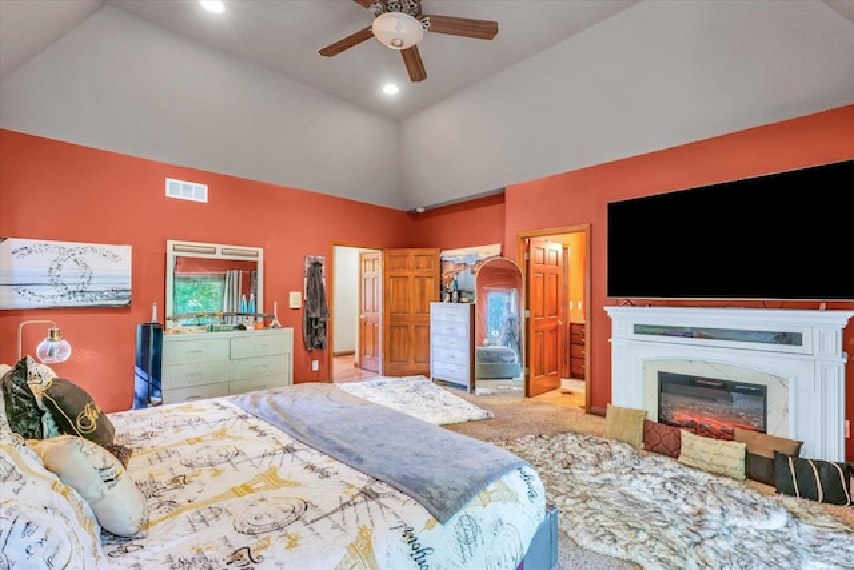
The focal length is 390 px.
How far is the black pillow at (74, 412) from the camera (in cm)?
157.6
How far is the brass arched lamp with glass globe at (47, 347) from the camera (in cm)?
232.0
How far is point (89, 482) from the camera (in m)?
1.125
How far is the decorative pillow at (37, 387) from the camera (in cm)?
152.3
